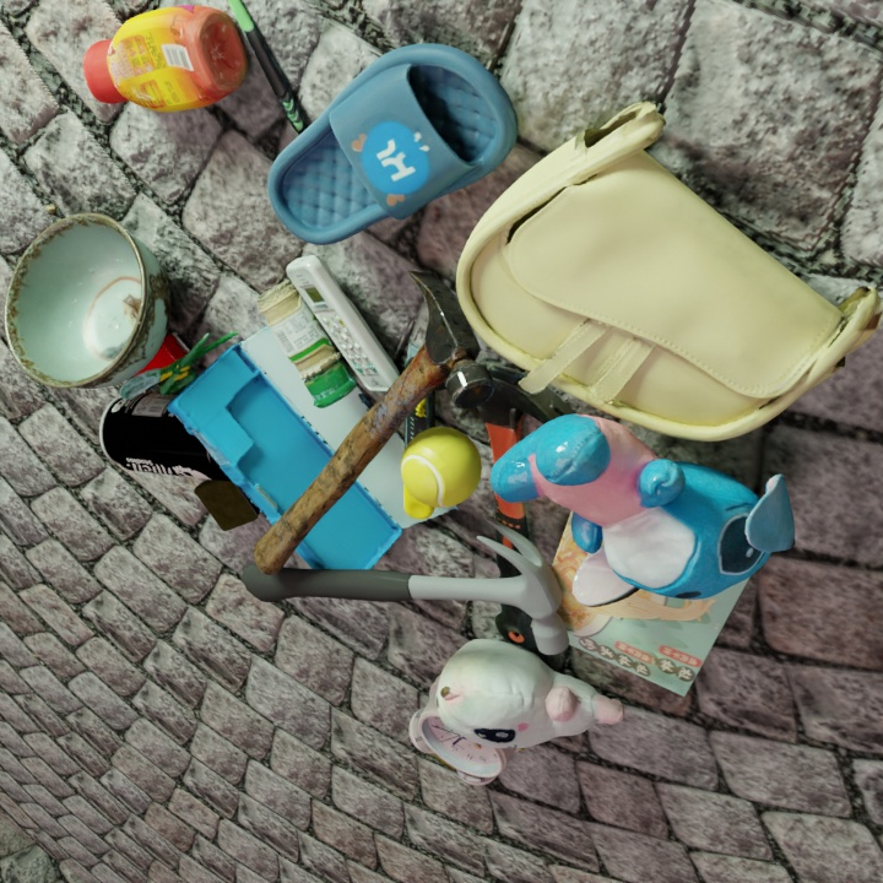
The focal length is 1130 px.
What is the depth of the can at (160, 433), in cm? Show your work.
Opposite edges: (104, 451), (218, 464)
Physical size parallel to the image plane ≈ 11.4 cm
Size in the image = √((218 − 104)² + (464 − 451)²) = 115 px
Depth = focal length × physical size ÷ size in the image = 1130 × 11.4 ÷ 115 = 112.0 cm
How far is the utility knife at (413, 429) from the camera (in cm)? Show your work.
Opposite edges: (420, 401), (419, 520)
Physical size parallel to the image plane ≈ 10.3 cm
Size in the image = √((420 − 419)² + (520 − 401)²) = 119 px
Depth = focal length × physical size ÷ size in the image = 1130 × 10.3 ÷ 119 = 97.8 cm
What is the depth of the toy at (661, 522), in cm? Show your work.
Opposite edges: (500, 457), (786, 549)
Physical size parallel to the image plane ≈ 21.0 cm
Size in the image = √((786 − 500)² + (549 − 457)²) = 300 px
Depth = focal length × physical size ÷ size in the image = 1130 × 21.0 ÷ 300 = 79.1 cm
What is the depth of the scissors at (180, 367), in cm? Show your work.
Opposite edges: (121, 399), (236, 333)
Physical size parallel to the image plane ≈ 12.3 cm
Size in the image = √((236 − 121)² + (399 − 333)²) = 133 px
Depth = focal length × physical size ÷ size in the image = 1130 × 12.3 ÷ 133 = 104.5 cm
